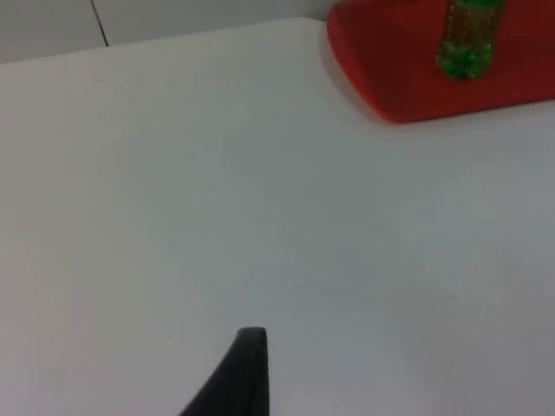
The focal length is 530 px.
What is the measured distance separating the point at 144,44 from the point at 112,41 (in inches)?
1.63

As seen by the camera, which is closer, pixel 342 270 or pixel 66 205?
pixel 342 270

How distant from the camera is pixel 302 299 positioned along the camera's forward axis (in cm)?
46.1

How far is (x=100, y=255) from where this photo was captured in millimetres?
501

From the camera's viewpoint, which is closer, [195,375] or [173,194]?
[195,375]

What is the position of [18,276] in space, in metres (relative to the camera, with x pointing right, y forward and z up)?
(-0.239, 0.488, -0.054)

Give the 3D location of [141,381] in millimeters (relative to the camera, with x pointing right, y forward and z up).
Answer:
(-109, 420, -129)

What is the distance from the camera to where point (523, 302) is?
452 mm

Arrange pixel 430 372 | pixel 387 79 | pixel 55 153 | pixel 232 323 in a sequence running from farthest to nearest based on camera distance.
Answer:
pixel 387 79 → pixel 55 153 → pixel 232 323 → pixel 430 372

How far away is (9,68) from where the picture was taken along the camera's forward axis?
70.5 centimetres

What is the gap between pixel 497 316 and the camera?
1.459ft

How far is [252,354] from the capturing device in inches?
4.01

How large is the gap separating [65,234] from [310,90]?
326 millimetres

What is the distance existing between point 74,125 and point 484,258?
1.541 feet

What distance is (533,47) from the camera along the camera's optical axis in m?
0.682

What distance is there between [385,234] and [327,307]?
0.097 m

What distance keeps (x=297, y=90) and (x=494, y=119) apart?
229mm

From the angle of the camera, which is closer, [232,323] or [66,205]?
[232,323]

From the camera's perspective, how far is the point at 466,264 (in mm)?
479

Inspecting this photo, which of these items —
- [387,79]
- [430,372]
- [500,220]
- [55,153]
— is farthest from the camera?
[387,79]

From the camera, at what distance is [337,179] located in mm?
552

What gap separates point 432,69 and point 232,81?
24.6 centimetres

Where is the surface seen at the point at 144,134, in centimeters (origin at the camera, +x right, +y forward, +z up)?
(-15.6, 60.9, 9.4)
